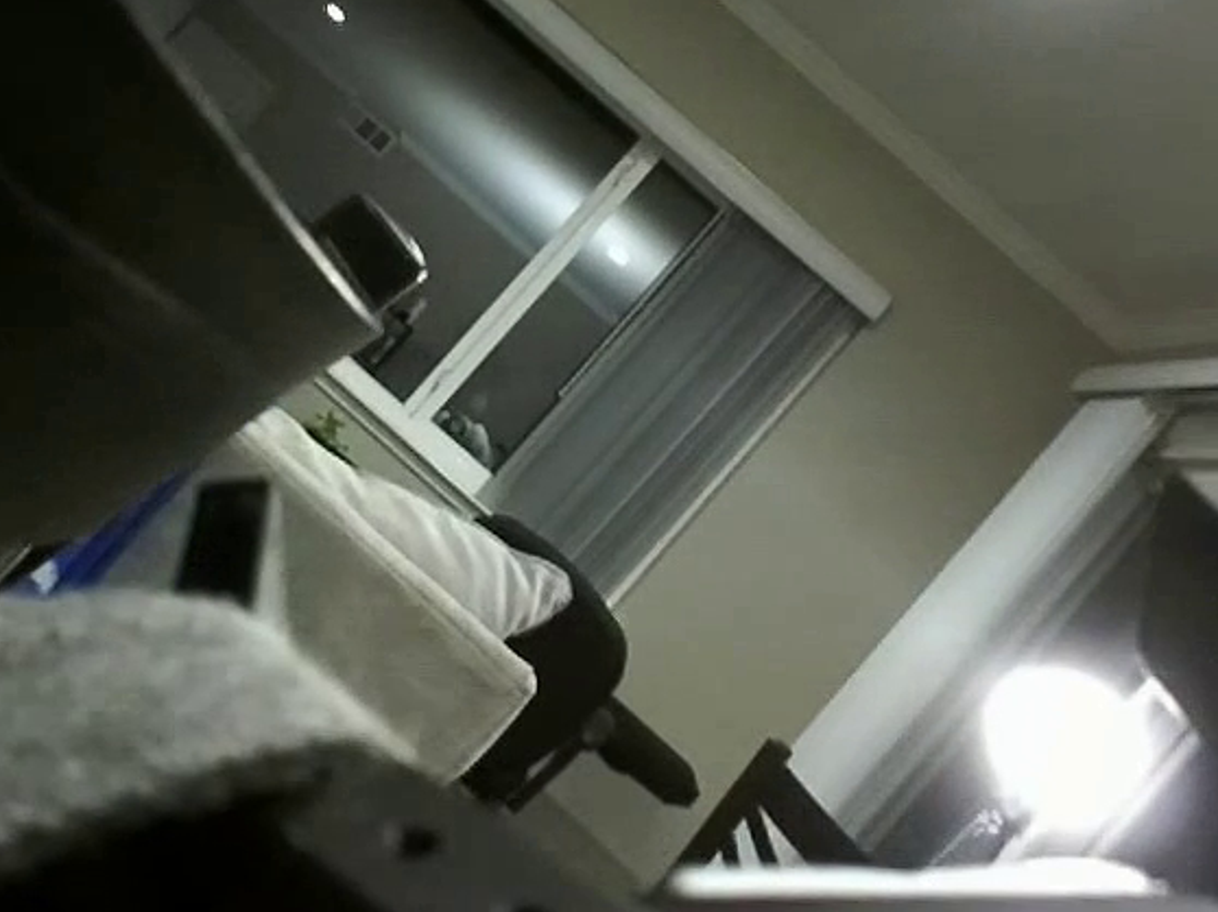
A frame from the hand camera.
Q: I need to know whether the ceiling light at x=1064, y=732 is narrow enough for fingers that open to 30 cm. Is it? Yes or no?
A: yes
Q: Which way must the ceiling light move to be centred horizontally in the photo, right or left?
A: left
